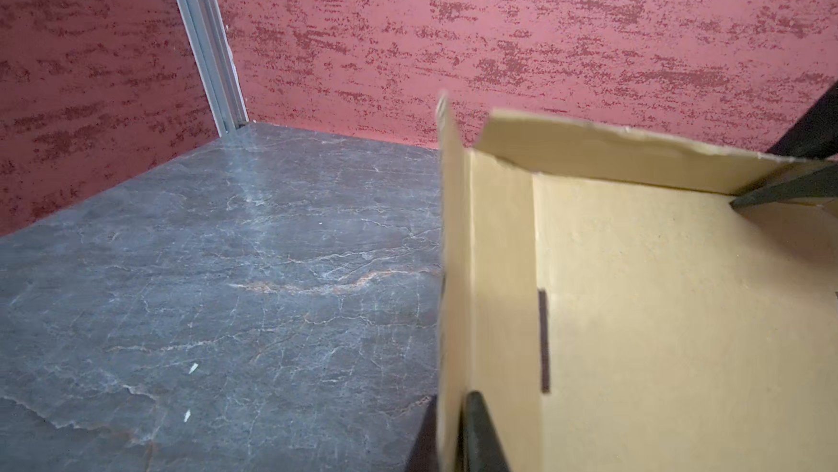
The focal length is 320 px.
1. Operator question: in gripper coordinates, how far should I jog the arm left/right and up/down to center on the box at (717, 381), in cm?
right by 11.4, then down by 3.1
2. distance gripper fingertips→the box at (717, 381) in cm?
12.3
